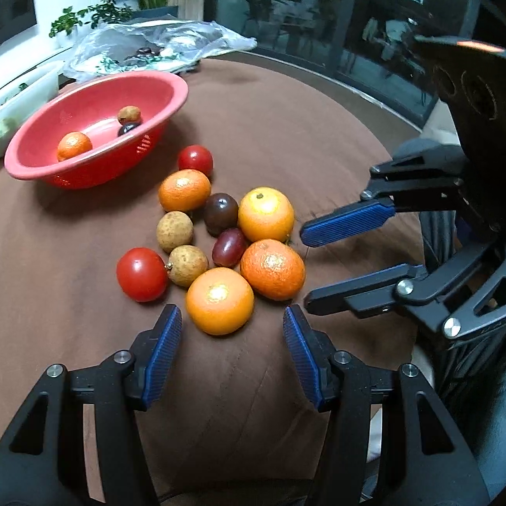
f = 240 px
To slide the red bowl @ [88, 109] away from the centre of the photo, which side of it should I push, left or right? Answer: right
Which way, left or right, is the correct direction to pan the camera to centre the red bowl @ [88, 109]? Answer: left
